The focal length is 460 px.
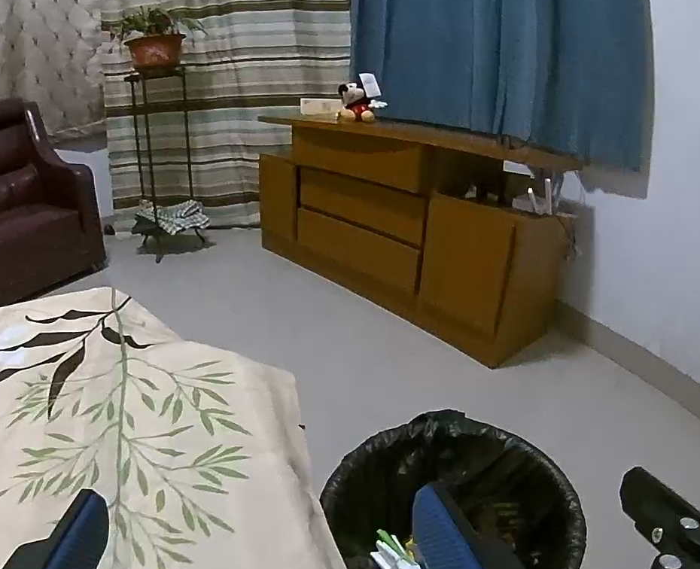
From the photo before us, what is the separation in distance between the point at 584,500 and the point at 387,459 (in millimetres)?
838

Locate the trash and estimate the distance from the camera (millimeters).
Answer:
(397, 566), 366 millimeters

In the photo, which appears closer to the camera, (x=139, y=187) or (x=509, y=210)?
(x=509, y=210)

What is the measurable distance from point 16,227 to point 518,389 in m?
2.09

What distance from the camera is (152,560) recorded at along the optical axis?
0.610 feet

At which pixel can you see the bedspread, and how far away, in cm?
[178, 472], 24.3 cm

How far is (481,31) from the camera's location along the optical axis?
65.50 inches

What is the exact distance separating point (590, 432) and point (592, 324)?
1.942 feet

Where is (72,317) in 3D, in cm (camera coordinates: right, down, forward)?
(-29.7, 2.7, 43.5)

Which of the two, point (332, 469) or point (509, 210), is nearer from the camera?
point (332, 469)

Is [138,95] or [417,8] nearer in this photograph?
[417,8]

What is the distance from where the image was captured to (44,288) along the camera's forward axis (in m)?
1.79

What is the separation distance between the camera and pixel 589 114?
4.762 ft

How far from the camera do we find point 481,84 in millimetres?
1742

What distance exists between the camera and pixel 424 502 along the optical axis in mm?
109

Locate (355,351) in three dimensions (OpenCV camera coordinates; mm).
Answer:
(19, 217, 1496)

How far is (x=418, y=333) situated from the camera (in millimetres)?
1635

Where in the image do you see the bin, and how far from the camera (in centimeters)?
(457, 472), 45.4 centimeters

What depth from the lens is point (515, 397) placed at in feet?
4.39

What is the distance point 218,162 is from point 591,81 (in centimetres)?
187.4
